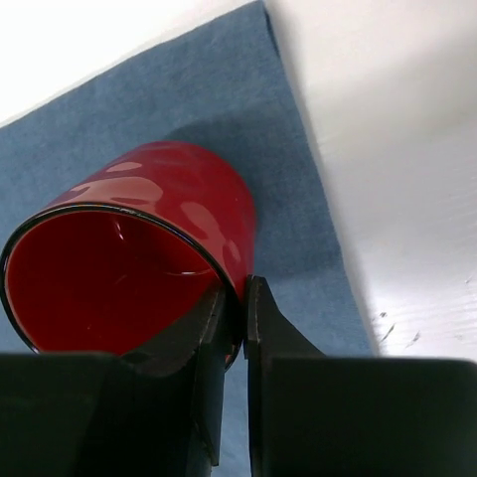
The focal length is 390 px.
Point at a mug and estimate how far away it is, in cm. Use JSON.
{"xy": [123, 252], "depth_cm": 19.7}
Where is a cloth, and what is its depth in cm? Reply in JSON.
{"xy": [210, 88], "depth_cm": 19.9}
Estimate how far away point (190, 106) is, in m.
0.204
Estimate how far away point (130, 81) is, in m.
0.209
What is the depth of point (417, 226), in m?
0.194
